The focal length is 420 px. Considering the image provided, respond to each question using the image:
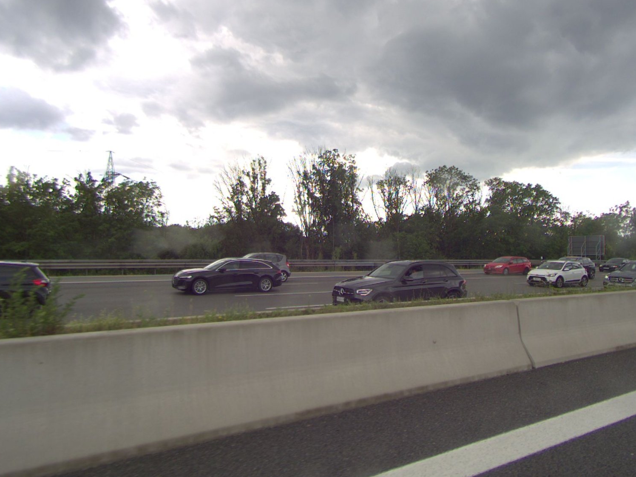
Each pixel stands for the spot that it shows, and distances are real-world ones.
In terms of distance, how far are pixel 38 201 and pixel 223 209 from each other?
24.5 meters

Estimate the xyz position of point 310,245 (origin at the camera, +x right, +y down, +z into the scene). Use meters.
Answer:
(-1.21, 1.09, 67.33)

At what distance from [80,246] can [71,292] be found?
69099mm

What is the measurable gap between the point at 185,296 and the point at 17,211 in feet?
158

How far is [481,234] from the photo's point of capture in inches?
3154

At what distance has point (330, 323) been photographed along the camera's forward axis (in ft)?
13.0

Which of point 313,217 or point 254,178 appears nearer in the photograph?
point 254,178

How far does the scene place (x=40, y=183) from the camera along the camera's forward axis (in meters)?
49.1

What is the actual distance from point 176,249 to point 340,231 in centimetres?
2740

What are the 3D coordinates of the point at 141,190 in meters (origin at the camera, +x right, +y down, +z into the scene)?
(-26.44, -6.92, 62.38)

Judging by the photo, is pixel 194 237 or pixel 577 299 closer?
pixel 577 299

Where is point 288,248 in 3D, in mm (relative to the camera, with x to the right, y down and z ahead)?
(-5105, 1680, 70458)

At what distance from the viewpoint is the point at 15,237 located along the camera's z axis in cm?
4840

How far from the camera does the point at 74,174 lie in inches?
2209

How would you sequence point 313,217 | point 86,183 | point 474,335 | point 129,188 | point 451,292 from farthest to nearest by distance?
point 313,217 > point 129,188 > point 86,183 > point 451,292 > point 474,335

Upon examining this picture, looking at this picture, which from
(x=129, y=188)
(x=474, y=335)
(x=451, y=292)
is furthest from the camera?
(x=129, y=188)

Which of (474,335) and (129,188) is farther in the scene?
(129,188)

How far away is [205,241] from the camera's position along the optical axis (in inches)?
2368

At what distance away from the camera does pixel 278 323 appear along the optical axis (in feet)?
12.0

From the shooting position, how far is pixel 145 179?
6438cm

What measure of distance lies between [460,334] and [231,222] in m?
62.6

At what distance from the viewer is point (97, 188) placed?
189ft

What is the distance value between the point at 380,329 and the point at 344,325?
1.44 ft
